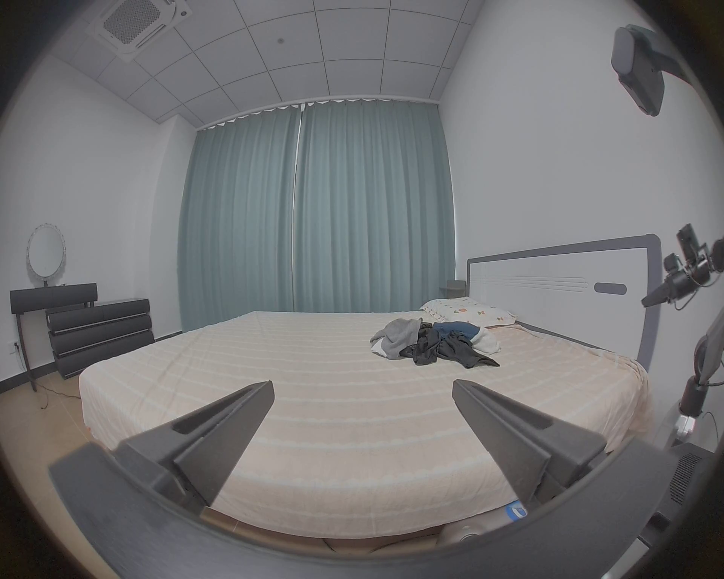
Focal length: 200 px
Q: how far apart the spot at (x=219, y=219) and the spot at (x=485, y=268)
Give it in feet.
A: 9
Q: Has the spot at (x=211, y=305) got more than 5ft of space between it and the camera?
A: Yes.
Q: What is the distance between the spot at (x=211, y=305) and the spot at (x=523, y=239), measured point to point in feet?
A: 10
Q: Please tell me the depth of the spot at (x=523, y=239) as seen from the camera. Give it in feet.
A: 3
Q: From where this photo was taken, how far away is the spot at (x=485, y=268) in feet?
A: 4
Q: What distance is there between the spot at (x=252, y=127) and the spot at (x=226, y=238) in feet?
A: 5
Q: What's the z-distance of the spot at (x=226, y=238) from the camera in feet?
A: 6
